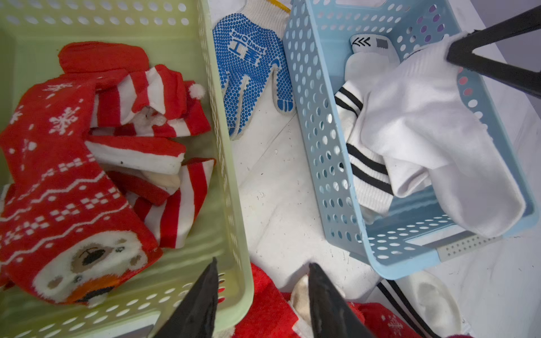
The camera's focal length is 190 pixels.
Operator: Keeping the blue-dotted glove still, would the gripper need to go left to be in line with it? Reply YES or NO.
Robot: YES
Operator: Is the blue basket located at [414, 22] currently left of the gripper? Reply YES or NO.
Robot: NO
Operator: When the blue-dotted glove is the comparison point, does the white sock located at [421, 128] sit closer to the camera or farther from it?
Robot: closer
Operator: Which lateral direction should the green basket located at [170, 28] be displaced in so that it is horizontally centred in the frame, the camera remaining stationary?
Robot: right
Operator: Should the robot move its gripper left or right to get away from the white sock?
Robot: left
